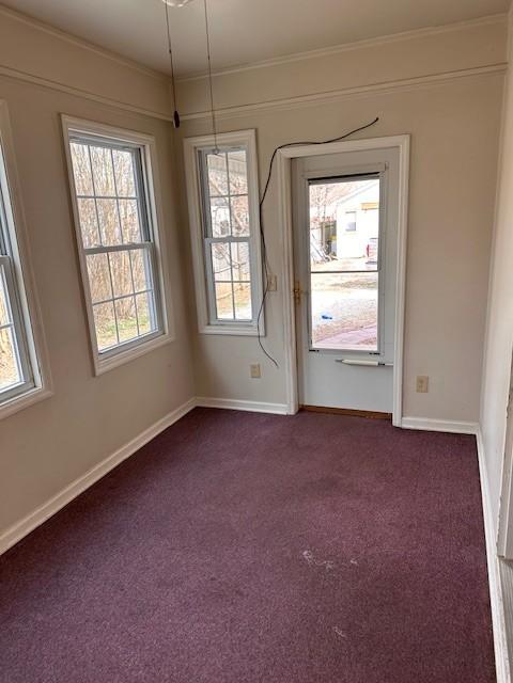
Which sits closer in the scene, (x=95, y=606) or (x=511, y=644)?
(x=511, y=644)

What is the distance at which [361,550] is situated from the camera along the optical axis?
7.14 feet

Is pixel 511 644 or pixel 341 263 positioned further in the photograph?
pixel 341 263

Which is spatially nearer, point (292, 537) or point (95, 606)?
point (95, 606)

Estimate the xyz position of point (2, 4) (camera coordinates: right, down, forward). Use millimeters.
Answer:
(-1189, -1580, 2195)

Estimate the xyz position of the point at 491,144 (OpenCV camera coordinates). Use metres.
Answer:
(1.42, -1.19, 2.84)

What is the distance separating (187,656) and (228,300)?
2.56 metres

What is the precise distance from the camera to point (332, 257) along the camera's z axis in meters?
3.43

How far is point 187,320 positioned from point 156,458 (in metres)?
1.19

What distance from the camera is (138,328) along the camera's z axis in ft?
11.1

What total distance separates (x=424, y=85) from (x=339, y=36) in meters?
0.60

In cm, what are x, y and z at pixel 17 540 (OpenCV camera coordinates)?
(-121, 101, 238)

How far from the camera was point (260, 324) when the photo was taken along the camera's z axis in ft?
12.0

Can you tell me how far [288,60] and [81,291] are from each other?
2039mm

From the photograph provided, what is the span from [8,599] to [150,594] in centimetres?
61

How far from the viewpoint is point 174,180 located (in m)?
3.62

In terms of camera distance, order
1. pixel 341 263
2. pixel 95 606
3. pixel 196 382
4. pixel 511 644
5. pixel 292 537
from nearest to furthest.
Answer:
pixel 511 644, pixel 95 606, pixel 292 537, pixel 341 263, pixel 196 382

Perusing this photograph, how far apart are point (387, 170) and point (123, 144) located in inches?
70.4

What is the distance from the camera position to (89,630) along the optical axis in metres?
1.83

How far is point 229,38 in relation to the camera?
9.05ft

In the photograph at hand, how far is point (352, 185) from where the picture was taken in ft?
10.7

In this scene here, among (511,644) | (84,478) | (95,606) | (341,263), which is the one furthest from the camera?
(341,263)

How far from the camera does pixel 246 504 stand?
2604mm
